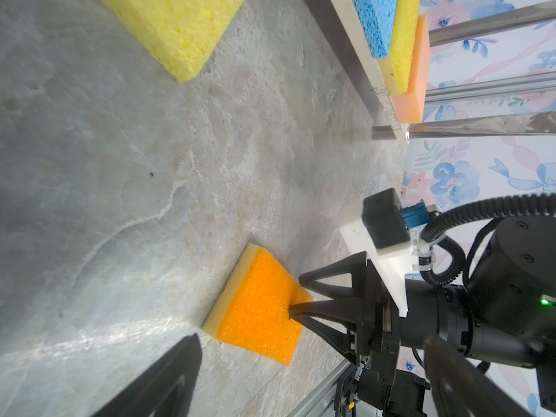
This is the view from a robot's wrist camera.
Which way is the yellow sponge at (178, 32) from the fingertips, left or right, and how far in centimetres?
left: 6.8 cm

Vertical offset of the yellow sponge at (178, 32) w.r.t. gripper axis, tool frame. Use centimetres.
up: 11.3 cm

How far should the hand move laterally to line up with the orange sponge at (258, 310) in centimetres?
left: 4.3 cm

